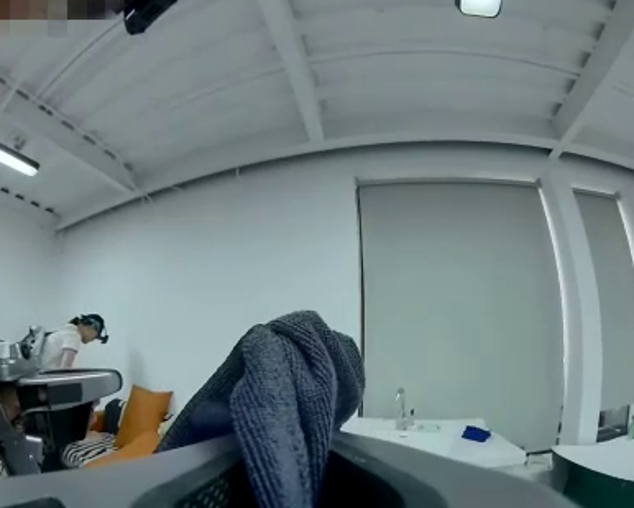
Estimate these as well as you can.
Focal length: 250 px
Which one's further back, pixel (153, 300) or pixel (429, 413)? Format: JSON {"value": "pixel (153, 300)"}
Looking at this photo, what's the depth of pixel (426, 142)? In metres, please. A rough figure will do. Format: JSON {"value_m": 1.8}
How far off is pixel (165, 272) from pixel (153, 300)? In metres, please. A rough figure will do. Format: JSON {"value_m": 0.3}
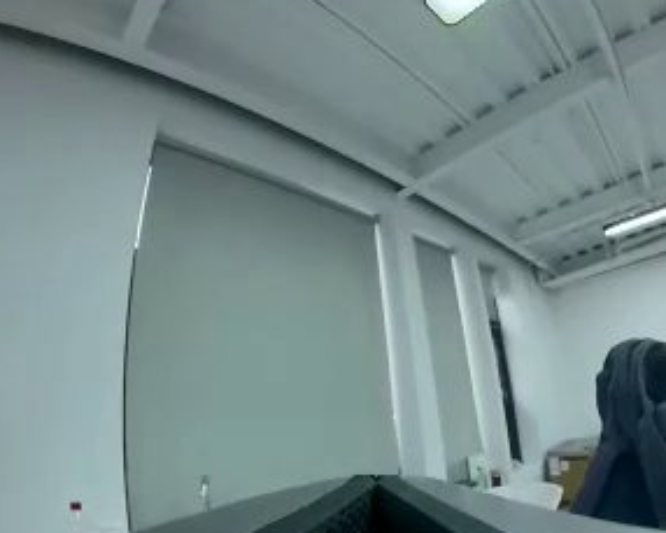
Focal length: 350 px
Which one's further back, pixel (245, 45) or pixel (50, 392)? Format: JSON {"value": "pixel (245, 45)"}
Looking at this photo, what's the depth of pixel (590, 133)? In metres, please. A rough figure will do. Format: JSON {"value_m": 2.1}
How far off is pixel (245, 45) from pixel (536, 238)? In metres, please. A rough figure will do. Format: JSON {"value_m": 3.0}
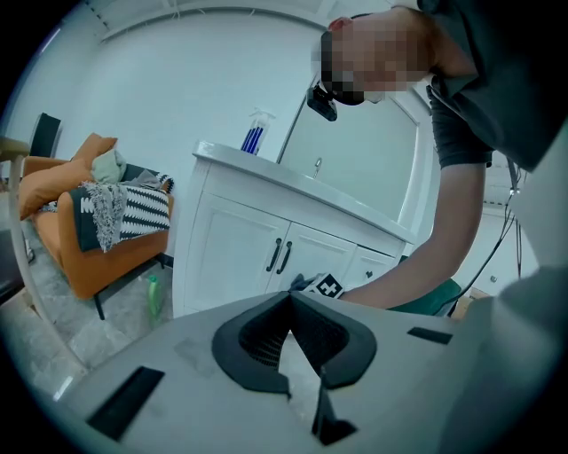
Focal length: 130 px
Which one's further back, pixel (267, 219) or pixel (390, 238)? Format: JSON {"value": "pixel (390, 238)"}
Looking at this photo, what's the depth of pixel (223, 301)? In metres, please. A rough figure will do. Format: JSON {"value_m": 0.4}
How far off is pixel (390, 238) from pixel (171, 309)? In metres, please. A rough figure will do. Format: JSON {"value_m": 1.2}
